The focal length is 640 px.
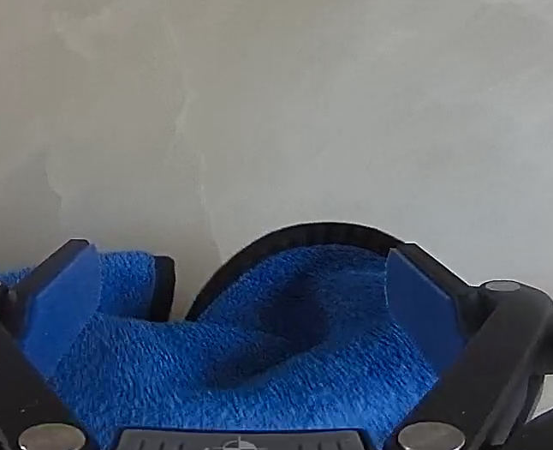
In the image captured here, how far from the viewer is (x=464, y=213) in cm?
26.5

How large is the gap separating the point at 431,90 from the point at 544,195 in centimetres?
7.6

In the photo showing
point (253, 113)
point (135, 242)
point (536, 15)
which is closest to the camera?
point (135, 242)

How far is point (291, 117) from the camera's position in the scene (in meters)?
0.29

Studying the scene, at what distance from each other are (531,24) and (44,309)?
31.6cm

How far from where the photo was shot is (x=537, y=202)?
0.27 metres

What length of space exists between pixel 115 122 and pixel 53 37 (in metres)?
0.07

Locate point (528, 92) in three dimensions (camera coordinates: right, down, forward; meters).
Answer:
(0.129, -0.063, 0.303)

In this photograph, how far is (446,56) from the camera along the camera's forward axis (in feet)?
1.02

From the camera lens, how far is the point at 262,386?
0.16 metres

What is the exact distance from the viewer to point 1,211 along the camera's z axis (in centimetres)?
25.6

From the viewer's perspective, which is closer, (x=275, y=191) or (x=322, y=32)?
(x=275, y=191)

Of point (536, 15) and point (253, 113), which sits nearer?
point (253, 113)

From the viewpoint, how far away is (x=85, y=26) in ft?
1.03

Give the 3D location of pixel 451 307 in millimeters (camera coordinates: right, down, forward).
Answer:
(28, 14, 102)

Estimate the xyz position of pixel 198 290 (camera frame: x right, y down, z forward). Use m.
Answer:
(-0.030, 0.025, 0.244)

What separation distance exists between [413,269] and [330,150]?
16.7 centimetres

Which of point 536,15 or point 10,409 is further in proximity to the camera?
point 536,15

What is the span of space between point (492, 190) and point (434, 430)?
22.3 centimetres

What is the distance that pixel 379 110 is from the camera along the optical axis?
292 mm

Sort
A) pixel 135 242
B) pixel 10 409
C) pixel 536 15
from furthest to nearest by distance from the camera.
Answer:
1. pixel 536 15
2. pixel 135 242
3. pixel 10 409

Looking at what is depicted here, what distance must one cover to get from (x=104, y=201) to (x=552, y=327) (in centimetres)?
20.8

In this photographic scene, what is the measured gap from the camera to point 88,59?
30.2cm
